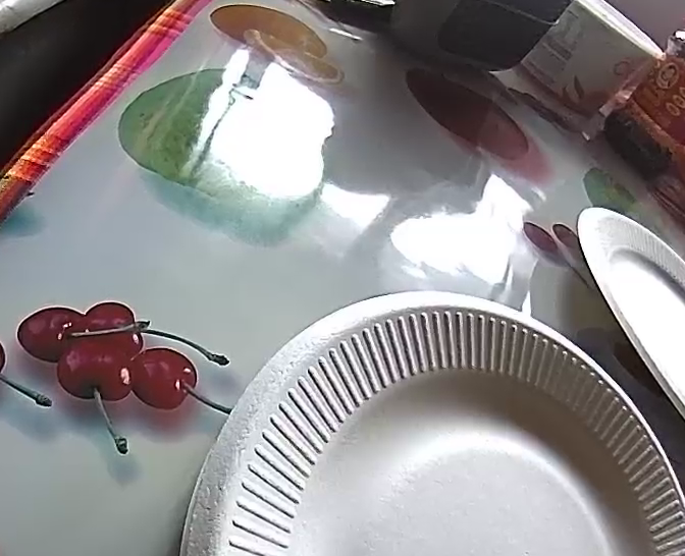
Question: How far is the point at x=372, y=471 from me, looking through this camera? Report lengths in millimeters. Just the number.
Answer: 150

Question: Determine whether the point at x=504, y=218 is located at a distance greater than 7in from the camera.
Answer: Yes.

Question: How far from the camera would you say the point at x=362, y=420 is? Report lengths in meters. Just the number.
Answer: 0.153

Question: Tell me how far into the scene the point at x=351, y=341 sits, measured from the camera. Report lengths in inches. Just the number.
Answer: 6.2

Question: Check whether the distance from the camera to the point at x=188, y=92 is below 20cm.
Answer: No.

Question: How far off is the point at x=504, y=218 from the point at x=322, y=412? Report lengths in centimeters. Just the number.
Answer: 18.3

